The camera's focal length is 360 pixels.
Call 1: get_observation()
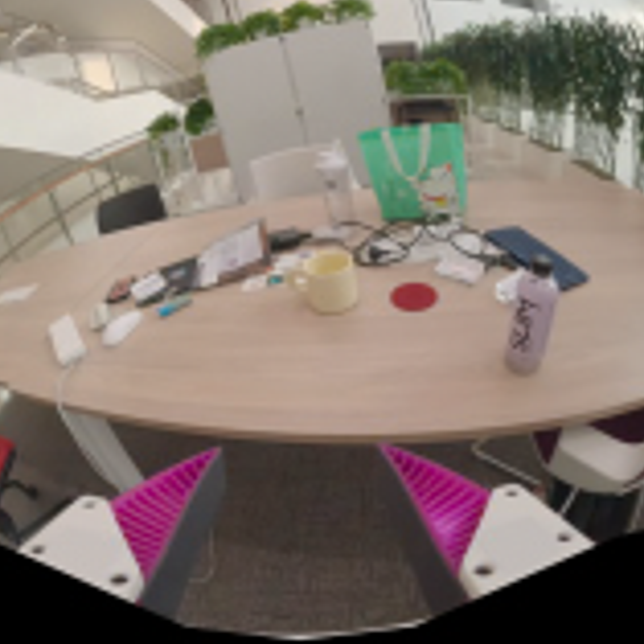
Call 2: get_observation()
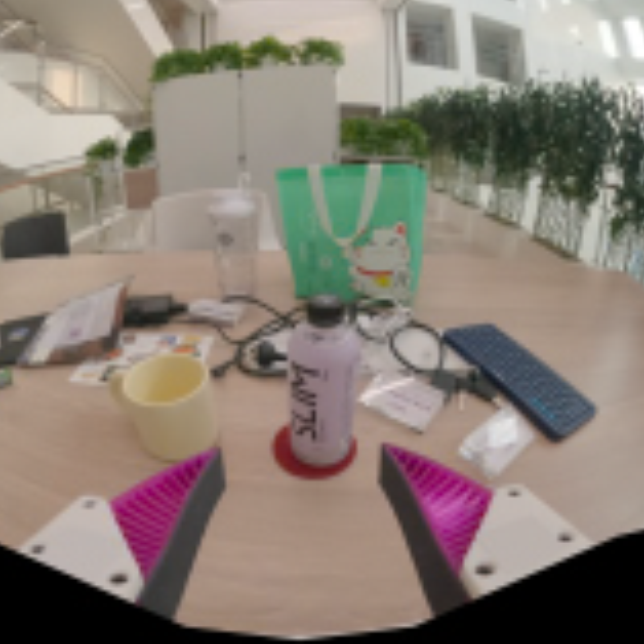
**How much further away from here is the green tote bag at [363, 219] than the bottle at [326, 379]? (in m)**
The green tote bag at [363, 219] is farther from the camera than the bottle at [326, 379] by 0.298 metres.

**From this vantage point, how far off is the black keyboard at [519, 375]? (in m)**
The distance from the camera to the black keyboard at [519, 375] is 0.469 metres.

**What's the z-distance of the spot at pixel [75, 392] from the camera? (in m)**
The distance from the camera to the spot at pixel [75, 392] is 0.420 metres.

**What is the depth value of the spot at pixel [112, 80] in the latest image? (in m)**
The spot at pixel [112, 80] in the latest image has a depth from the camera of 3.626 metres.

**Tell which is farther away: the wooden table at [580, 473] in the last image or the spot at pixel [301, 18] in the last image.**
As for the wooden table at [580, 473] in the last image and the spot at pixel [301, 18] in the last image, the farther away is the spot at pixel [301, 18] in the last image.

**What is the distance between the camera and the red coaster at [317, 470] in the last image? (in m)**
Seen from the camera, the red coaster at [317, 470] in the last image lies at a depth of 0.344 metres.

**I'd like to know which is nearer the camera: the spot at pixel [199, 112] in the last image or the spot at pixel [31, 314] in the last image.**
From the camera's viewpoint, the closer of the spot at pixel [199, 112] in the last image and the spot at pixel [31, 314] in the last image is the spot at pixel [31, 314] in the last image.

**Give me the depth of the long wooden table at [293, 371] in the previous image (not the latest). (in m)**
Relative to the camera, the long wooden table at [293, 371] in the previous image (not the latest) sits at a depth of 0.570 metres.

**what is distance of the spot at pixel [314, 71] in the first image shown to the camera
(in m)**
The spot at pixel [314, 71] in the first image shown appears at a camera distance of 2.486 metres.

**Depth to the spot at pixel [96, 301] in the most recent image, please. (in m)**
The depth of the spot at pixel [96, 301] in the most recent image is 0.610 metres.

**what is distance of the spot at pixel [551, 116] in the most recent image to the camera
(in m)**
The spot at pixel [551, 116] in the most recent image is at a depth of 2.115 metres.

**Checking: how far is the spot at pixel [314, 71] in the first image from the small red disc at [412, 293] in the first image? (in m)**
A straight line from the spot at pixel [314, 71] in the first image to the small red disc at [412, 293] in the first image would be 2.743 metres long.

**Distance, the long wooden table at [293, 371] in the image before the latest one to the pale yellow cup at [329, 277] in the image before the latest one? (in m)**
The Euclidean distance from the long wooden table at [293, 371] in the image before the latest one to the pale yellow cup at [329, 277] in the image before the latest one measures 0.178 metres.

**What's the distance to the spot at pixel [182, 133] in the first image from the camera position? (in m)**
In camera coordinates, the spot at pixel [182, 133] in the first image has a depth of 3.126 metres.

